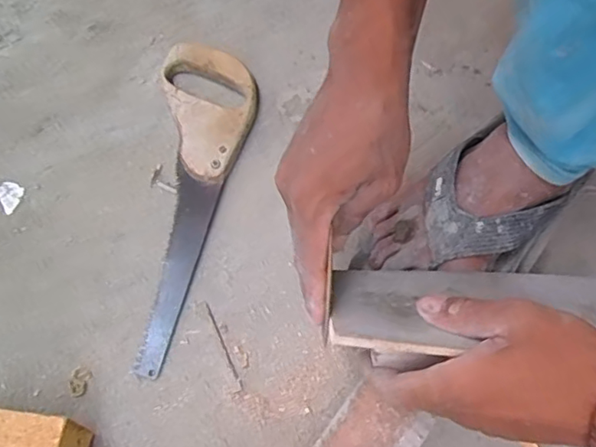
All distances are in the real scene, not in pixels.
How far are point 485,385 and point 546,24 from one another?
0.190m

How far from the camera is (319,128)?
331 mm

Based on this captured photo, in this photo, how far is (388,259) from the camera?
422 mm

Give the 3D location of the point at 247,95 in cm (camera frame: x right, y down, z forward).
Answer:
(-4.9, -12.5, 54.9)

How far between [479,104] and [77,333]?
43.8cm

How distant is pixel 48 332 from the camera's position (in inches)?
18.32

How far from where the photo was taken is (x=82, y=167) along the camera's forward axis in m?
0.531

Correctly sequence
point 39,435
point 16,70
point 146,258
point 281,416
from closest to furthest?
point 39,435 → point 281,416 → point 146,258 → point 16,70

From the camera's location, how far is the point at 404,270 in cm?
39.6

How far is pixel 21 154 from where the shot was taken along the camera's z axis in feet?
1.744

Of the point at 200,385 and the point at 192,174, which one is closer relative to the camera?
the point at 200,385

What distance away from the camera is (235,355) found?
458mm

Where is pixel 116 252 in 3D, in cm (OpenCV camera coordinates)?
(-16.0, 2.6, 49.7)

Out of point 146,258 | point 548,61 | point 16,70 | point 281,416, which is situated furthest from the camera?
point 16,70

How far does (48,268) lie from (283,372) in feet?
0.732

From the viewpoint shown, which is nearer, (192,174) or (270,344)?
(270,344)

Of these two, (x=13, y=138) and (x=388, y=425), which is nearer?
(x=388, y=425)

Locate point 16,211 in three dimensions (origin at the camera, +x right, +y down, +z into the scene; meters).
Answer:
(-0.254, -0.011, 0.508)

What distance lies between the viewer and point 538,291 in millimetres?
380

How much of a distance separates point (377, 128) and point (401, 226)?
0.127m

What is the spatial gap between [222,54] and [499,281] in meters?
0.347

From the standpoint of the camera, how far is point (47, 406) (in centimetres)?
43.9

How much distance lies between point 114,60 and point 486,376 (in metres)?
0.476
